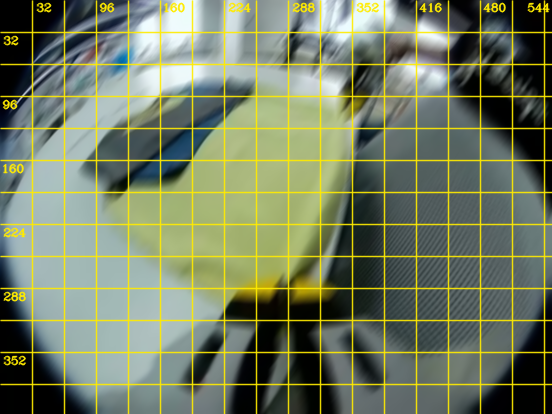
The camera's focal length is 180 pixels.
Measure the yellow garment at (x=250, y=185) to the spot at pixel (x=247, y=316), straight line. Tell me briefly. About 132 mm apart.
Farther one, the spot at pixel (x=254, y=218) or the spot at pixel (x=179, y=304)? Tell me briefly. The spot at pixel (x=254, y=218) is the farther one.
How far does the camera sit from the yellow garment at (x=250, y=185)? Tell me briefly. Around 182 mm.
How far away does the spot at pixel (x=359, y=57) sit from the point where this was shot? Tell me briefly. About 220 mm from the camera.
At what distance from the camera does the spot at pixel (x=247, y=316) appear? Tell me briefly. Somewhere near 71 mm.
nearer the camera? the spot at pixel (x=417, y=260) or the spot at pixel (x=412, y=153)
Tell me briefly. Going with the spot at pixel (x=417, y=260).
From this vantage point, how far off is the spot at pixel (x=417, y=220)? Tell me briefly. About 107 mm from the camera.
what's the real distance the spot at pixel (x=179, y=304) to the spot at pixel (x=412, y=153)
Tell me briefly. My estimate is 238 mm.
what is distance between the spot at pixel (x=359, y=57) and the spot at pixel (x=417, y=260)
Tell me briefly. Straight line: 323 mm.
